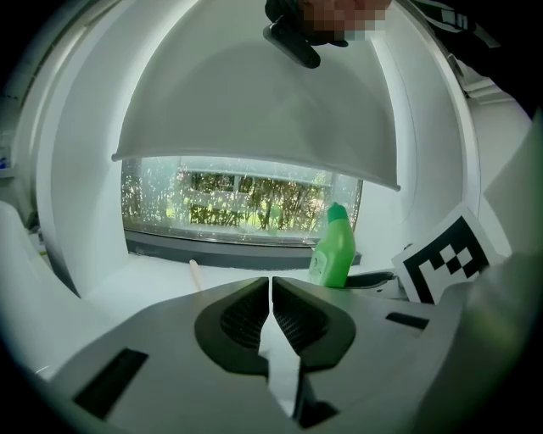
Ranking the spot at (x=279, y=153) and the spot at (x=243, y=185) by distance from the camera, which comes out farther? spot at (x=243, y=185)
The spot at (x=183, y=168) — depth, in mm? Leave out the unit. 410
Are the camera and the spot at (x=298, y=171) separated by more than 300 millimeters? Yes
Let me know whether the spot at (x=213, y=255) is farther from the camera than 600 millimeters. No
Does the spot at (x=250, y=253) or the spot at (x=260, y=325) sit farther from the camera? spot at (x=250, y=253)
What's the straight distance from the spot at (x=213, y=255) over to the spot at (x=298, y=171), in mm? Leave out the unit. 410
